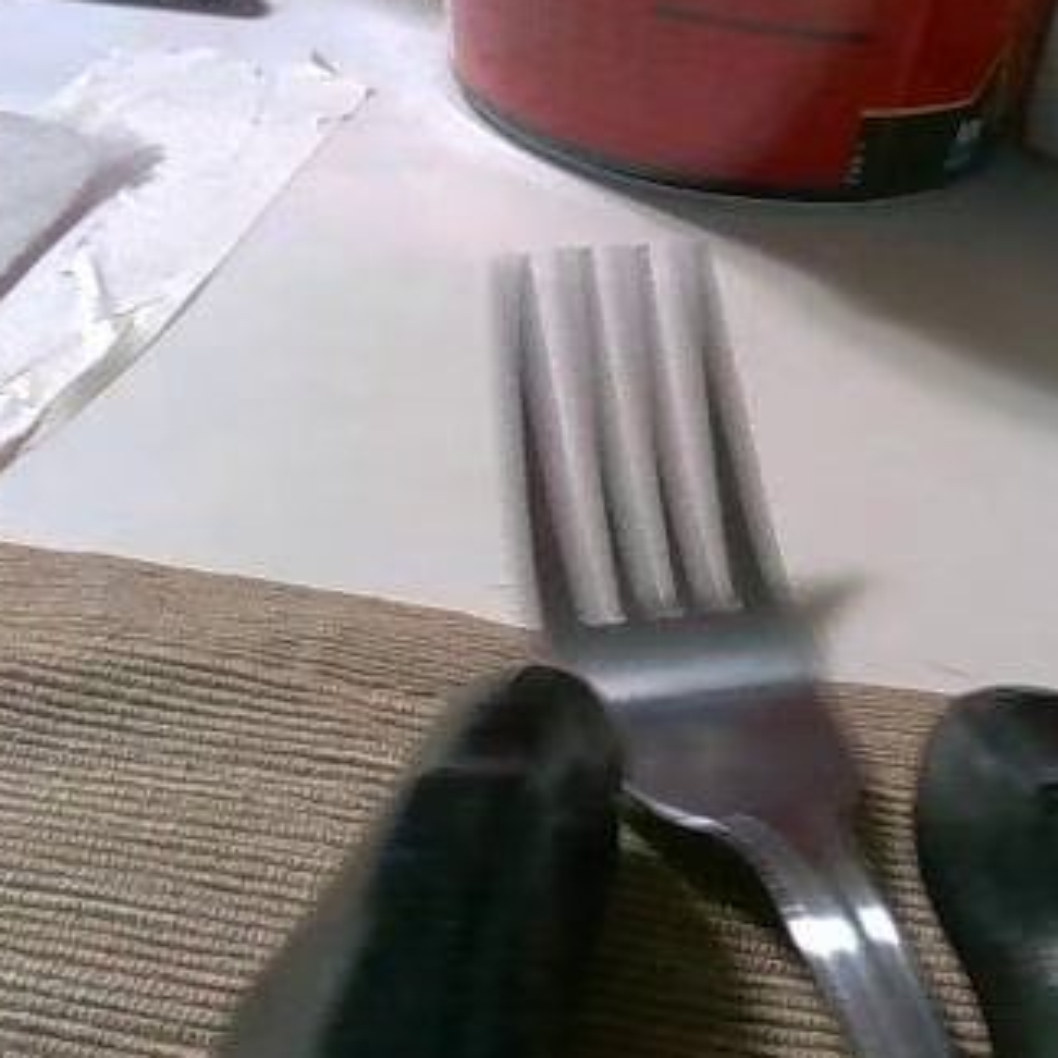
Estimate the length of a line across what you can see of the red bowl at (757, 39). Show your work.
Real size ~ 9.5 cm
Opposite edges: (452, 39), (1030, 39)
Size in pixels = 1030 - 452 = 578 px
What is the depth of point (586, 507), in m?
0.14
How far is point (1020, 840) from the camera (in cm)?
9.0
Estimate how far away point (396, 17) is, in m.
0.26
